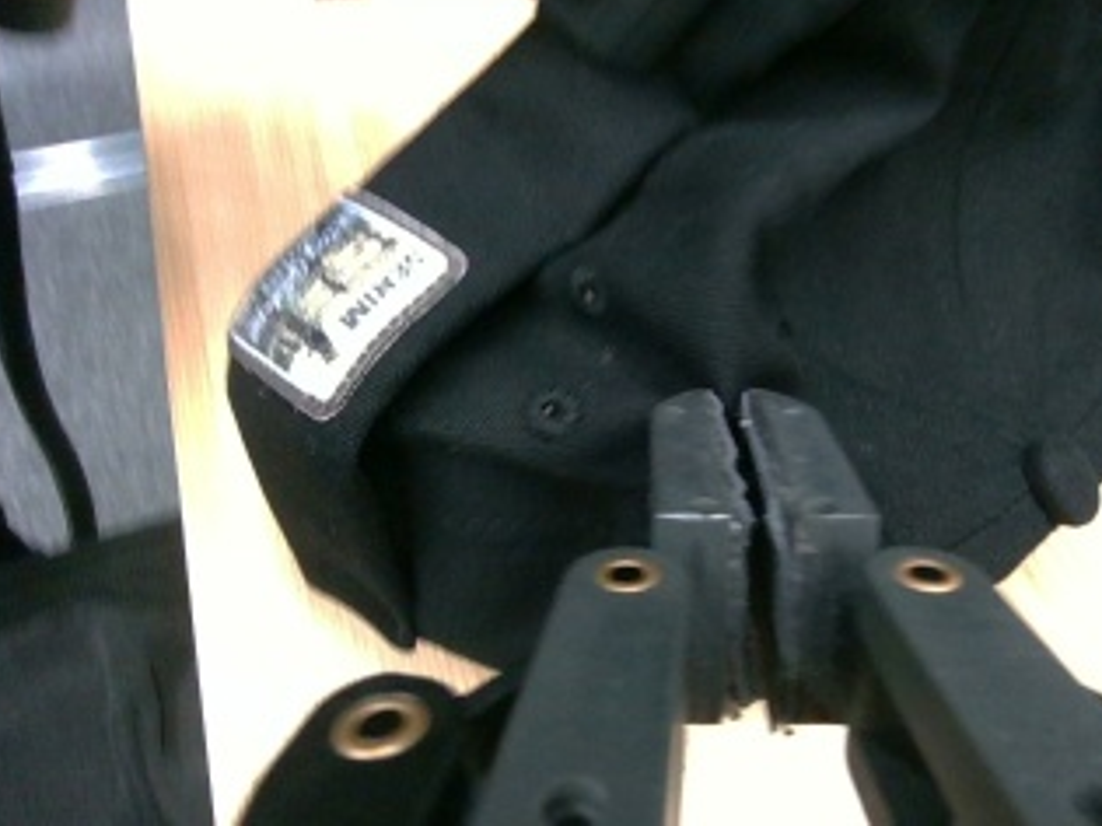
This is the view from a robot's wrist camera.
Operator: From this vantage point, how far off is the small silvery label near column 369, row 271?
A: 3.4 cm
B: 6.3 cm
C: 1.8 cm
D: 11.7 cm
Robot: D: 11.7 cm
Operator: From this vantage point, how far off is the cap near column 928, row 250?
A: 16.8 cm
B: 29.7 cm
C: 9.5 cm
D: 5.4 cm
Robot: A: 16.8 cm
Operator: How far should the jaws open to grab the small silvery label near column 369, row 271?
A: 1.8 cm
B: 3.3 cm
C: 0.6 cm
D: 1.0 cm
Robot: B: 3.3 cm
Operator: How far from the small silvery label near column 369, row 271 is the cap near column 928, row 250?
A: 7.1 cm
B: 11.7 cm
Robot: B: 11.7 cm
